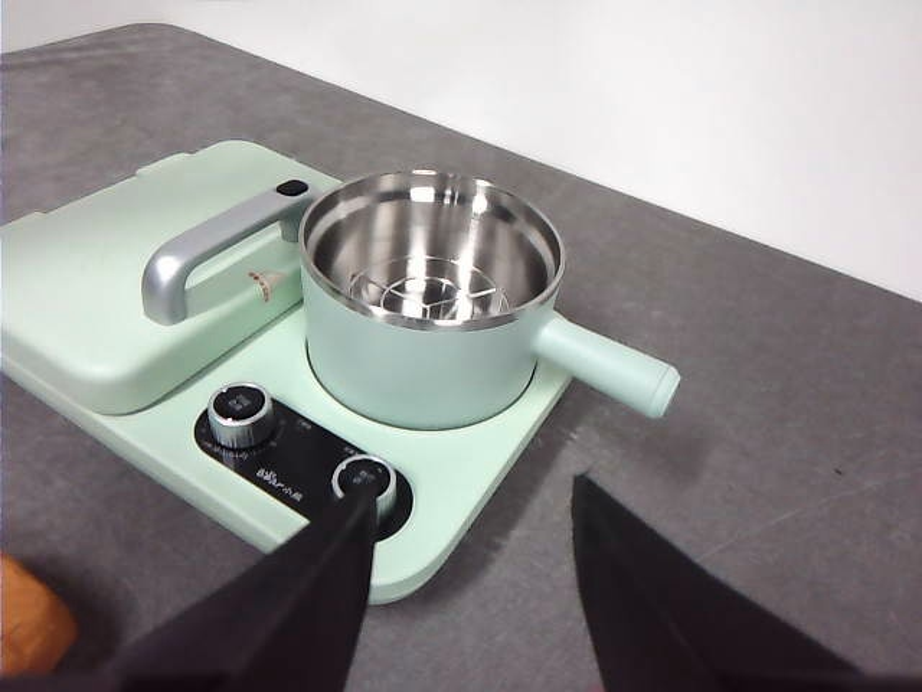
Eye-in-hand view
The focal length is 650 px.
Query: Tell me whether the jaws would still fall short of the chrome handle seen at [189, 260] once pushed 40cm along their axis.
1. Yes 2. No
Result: 2. No
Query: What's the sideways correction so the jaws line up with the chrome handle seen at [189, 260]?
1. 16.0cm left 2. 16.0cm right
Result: 1. 16.0cm left
